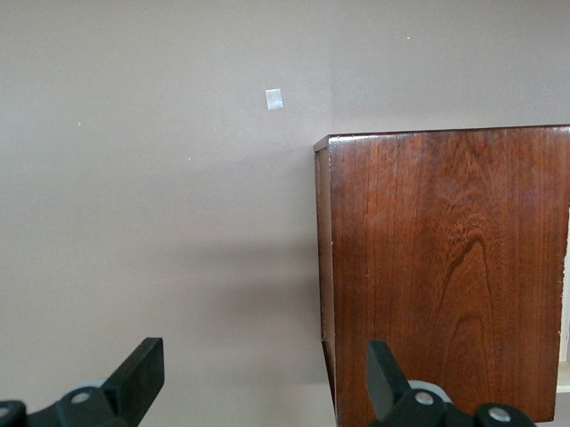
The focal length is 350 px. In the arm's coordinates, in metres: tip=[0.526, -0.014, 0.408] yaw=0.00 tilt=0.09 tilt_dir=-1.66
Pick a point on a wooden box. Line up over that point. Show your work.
Wooden box: pixel (443, 222)
Where the gripper would land: (283, 211)
Offset right in the picture ≈ 0.174 m
Offset up in the picture ≈ 0.017 m (measured in the arm's xy plane; from this camera angle, the point appears below the landing spot)
Picture right, in the arm's axes = (cos(yaw), sin(yaw)) = (cos(0.00), sin(0.00)) = (1.000, 0.000)
Picture up, in the arm's axes = (-sin(yaw), cos(yaw)) = (0.000, 1.000)
Move = offset right × picture right + offset up × picture up = 0.174 × (1.000, 0.000) + 0.017 × (0.000, 1.000) = (0.174, 0.017) m
New position = tip + move = (0.526, -0.014) + (0.174, 0.017) = (0.700, 0.003) m
Length of the move = √(0.174² + 0.017²) = 0.175 m
Lined up already (within 0.02 m)? 0.175 ≥ 0.02, so no
